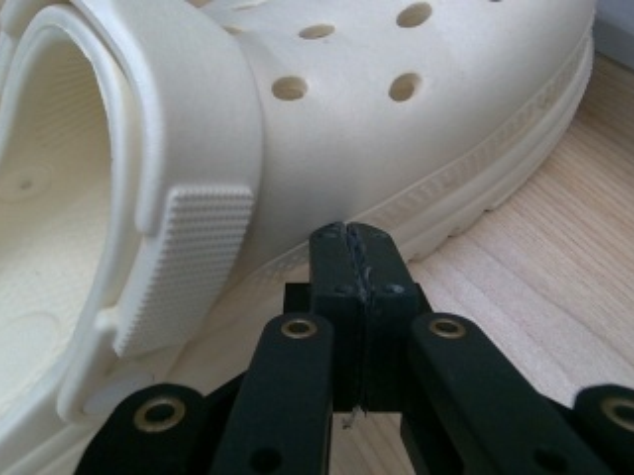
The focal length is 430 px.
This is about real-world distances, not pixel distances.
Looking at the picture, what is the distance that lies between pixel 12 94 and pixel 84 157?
1.06 inches

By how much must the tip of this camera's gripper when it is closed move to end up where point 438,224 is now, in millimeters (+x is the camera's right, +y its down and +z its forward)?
(26, -12, 7)

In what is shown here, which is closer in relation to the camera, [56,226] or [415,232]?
[415,232]

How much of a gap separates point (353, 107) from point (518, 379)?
0.056 meters

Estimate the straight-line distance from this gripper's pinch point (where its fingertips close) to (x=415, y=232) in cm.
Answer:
2.1

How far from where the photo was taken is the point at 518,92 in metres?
0.104

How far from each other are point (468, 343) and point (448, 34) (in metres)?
0.063

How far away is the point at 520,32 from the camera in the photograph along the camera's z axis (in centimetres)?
9.3

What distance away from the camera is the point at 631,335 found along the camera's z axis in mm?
123

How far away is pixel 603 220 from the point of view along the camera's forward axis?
137 millimetres

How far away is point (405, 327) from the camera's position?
0.257 feet

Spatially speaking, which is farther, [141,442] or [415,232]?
[415,232]

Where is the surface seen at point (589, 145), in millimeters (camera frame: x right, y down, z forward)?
(93, -32, 148)

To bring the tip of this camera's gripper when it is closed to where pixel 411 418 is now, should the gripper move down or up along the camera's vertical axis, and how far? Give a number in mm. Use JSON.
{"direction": "down", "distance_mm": 24}

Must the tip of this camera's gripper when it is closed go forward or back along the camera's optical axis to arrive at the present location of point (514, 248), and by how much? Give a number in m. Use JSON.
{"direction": "forward", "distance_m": 0.028}

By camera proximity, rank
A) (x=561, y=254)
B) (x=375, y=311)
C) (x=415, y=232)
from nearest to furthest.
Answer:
(x=375, y=311)
(x=415, y=232)
(x=561, y=254)

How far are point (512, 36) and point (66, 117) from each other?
0.115 m

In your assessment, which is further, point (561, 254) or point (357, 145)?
point (561, 254)

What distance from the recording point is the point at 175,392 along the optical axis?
60 mm

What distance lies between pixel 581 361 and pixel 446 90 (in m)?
0.089

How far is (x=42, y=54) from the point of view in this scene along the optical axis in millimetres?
97

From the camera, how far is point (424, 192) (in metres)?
0.103

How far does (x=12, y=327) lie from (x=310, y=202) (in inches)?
4.25

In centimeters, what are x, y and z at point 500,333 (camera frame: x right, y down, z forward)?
(5.6, 2.9, 13.1)

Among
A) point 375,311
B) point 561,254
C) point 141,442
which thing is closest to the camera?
point 141,442

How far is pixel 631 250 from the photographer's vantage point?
0.433 ft

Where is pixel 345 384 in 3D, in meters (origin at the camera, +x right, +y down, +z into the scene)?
(0.006, 0.028, 0.083)
